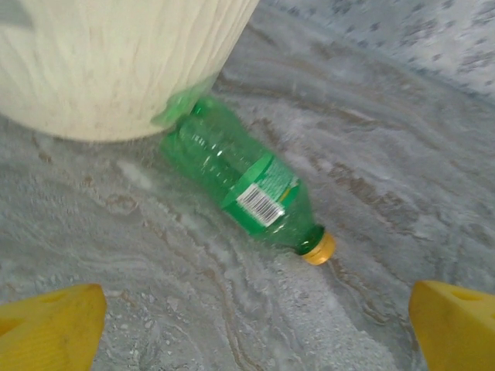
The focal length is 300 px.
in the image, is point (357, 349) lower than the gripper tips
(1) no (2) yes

2

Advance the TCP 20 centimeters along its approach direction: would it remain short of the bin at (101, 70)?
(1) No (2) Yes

1

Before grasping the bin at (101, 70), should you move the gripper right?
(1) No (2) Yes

1

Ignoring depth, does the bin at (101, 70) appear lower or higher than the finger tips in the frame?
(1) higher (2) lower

1

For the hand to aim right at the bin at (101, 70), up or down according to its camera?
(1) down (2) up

2

